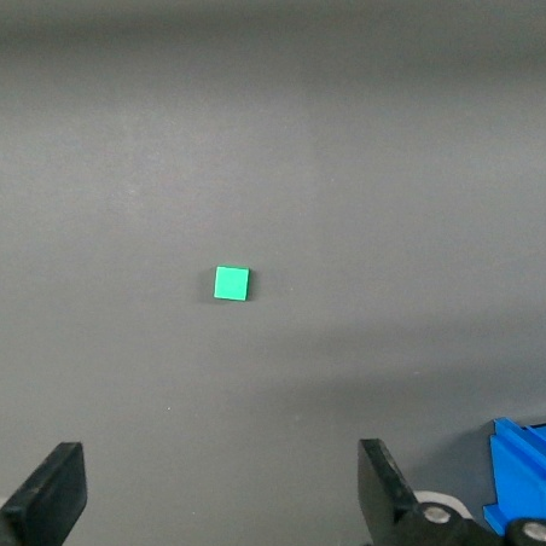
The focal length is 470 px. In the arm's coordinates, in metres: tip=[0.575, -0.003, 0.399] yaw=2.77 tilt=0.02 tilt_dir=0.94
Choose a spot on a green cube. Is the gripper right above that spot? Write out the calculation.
Green cube: at (231, 284)
Spot straight below the gripper: (246, 311)
Offset right in the image ≈ -0.016 m
Offset up in the image ≈ 0.035 m
Image right, in the arm's axes = (cos(yaw), sin(yaw)) = (cos(2.77), sin(2.77)) = (-0.932, 0.363)
Image up, in the arm's axes = (-sin(yaw), cos(yaw)) = (-0.363, -0.932)
Move = offset right * image right + offset up * image up = -0.016 * (-0.932, 0.363) + 0.035 * (-0.363, -0.932) = (0.002, -0.038) m
Goal = tip + move = (0.575, -0.003) + (0.002, -0.038) = (0.577, -0.041) m
Distance to move = sqrt(0.002^2 + (-0.038)^2) = 0.038 m
Lined up (within 0.02 m)? 0.038 >= 0.02, so no
